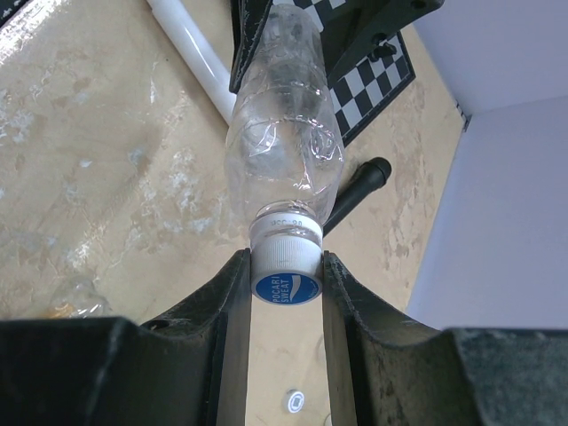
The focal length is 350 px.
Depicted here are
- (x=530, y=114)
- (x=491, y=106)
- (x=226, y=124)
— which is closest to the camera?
(x=226, y=124)

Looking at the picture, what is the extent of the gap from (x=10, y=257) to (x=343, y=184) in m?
0.424

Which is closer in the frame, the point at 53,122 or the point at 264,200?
the point at 264,200

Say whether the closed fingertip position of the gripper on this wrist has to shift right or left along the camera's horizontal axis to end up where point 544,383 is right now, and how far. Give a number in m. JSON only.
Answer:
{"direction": "right", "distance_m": 0.025}

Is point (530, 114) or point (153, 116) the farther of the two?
point (530, 114)

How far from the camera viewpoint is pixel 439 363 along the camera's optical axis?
0.104ft

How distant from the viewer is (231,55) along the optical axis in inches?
16.64

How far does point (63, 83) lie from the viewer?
310 millimetres

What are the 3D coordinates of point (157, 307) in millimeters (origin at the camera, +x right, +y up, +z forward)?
(-141, -94, 368)

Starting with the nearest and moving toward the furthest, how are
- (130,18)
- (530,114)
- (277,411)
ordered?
(130,18) → (277,411) → (530,114)

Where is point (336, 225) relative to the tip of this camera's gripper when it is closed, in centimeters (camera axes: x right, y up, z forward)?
(7.3, 0.6, 39.9)

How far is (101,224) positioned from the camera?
0.332 m

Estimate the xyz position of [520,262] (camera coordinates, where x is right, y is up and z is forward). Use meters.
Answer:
(0.412, -0.079, 0.621)

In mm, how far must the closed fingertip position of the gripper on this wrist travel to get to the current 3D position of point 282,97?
79

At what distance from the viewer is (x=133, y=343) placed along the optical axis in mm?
33

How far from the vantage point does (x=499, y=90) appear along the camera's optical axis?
0.801 metres

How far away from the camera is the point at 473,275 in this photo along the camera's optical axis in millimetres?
664

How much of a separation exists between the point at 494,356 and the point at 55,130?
0.368 meters

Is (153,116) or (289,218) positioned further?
(153,116)

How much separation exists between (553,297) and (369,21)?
582mm

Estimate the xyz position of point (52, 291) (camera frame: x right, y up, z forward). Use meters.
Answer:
(-0.212, -0.065, 0.307)

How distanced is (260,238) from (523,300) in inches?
24.26

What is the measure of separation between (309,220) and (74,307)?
28.1 cm

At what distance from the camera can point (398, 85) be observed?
62.1cm

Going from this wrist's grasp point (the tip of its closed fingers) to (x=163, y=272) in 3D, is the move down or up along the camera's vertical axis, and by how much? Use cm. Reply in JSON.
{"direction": "down", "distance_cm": 4.0}

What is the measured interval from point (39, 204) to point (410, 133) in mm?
614

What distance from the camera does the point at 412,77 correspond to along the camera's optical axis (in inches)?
25.63
